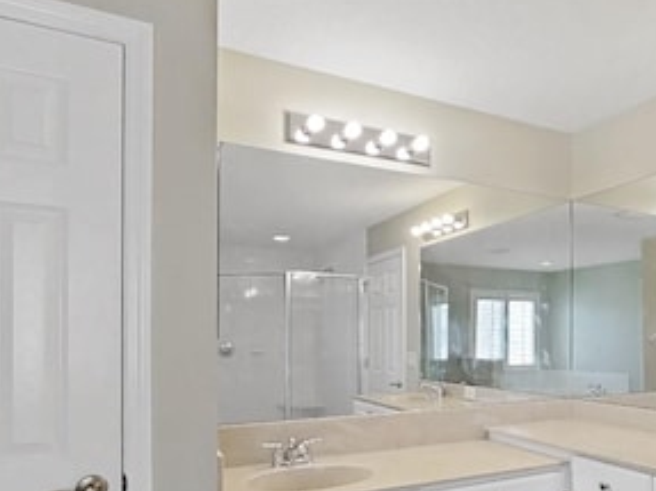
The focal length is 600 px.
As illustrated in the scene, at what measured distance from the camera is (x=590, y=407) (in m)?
2.85

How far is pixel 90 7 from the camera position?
5.91ft

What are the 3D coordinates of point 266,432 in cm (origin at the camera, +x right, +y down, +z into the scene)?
(-22, 75, 239)

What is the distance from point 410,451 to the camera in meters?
2.53

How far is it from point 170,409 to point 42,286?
43 cm

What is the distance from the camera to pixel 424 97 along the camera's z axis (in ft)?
9.47

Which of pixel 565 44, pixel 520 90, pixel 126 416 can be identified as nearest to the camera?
pixel 126 416

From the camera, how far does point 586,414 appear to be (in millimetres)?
2867

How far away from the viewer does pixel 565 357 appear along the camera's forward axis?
297 cm

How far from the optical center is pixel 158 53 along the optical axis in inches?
72.6

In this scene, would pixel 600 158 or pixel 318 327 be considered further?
pixel 600 158

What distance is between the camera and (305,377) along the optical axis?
249cm

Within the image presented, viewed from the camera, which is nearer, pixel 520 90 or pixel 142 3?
pixel 142 3

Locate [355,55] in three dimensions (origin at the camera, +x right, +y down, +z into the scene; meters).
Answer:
(0.14, -0.73, 2.55)

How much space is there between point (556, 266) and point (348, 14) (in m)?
1.66

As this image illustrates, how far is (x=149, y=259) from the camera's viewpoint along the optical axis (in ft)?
5.71

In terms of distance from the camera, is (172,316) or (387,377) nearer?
(172,316)

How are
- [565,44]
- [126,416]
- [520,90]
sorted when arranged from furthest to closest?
[520,90]
[565,44]
[126,416]

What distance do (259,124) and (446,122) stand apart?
920mm

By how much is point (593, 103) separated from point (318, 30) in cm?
136

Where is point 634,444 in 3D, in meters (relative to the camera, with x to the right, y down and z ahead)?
(1.26, 0.82, 2.20)

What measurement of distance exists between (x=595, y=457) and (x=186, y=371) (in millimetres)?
1463

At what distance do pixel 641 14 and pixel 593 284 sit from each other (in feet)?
4.52
